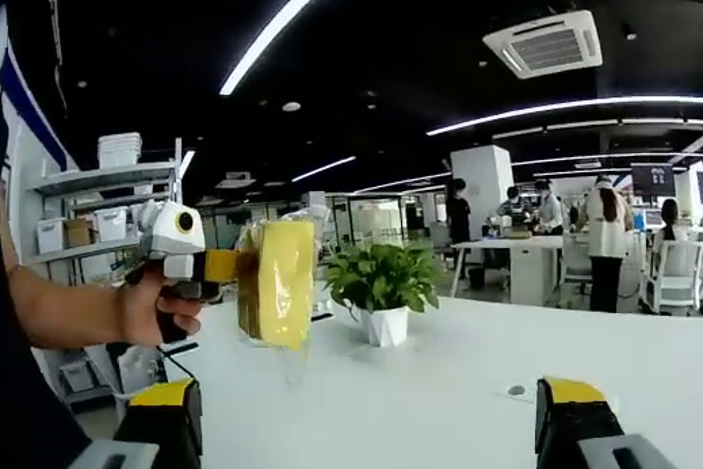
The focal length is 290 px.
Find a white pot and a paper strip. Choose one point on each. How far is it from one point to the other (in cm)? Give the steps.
White pot: pixel (389, 328), depth ≈ 85.1 cm
Paper strip: pixel (519, 391), depth ≈ 53.3 cm
Difference in the image plane ≈ 29.2 cm
Depth difference = 85.1 − 53.3 = 31.8 cm
Total distance = √(difference in the image plane² + depth difference²) = √(29.2² + 31.8²) = 43.2 cm
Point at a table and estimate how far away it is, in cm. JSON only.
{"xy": [474, 412], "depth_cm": 49.7}
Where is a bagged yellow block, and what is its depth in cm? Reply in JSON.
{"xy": [278, 282], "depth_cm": 18.3}
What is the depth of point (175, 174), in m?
1.78
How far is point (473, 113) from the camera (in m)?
3.61
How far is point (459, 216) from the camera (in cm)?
396.4
